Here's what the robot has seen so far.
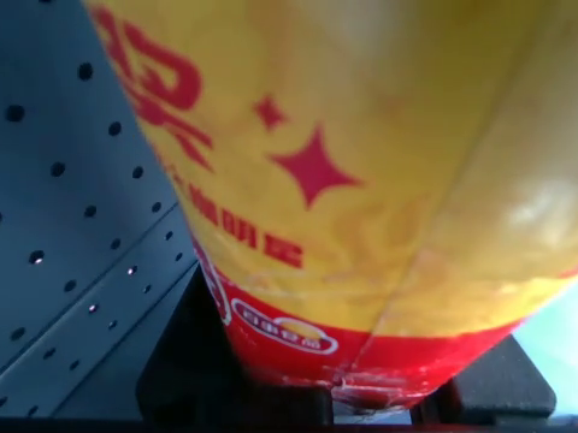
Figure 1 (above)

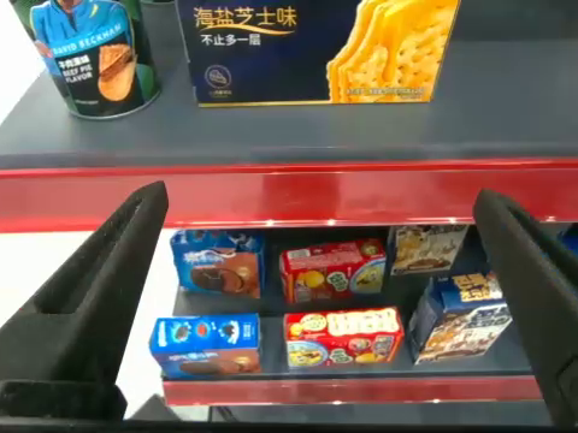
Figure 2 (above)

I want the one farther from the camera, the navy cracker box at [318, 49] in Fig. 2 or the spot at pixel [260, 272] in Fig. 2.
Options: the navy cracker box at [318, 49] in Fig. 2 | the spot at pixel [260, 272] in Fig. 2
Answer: the spot at pixel [260, 272] in Fig. 2
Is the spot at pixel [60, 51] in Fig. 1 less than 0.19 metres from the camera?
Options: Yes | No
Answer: Yes
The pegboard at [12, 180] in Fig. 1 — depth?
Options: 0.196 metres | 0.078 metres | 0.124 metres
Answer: 0.124 metres
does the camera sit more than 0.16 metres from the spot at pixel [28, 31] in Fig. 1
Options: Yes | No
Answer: No
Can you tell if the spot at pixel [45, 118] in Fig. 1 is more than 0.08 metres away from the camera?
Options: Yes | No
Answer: Yes
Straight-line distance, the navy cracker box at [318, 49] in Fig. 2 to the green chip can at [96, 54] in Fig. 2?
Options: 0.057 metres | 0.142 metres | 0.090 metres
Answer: 0.142 metres
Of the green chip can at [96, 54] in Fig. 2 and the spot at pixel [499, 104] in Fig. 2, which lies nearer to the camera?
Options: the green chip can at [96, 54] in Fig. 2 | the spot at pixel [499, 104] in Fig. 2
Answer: the green chip can at [96, 54] in Fig. 2
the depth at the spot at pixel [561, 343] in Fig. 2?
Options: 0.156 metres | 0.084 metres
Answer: 0.084 metres
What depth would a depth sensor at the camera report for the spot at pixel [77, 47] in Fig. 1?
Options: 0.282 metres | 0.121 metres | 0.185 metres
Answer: 0.121 metres
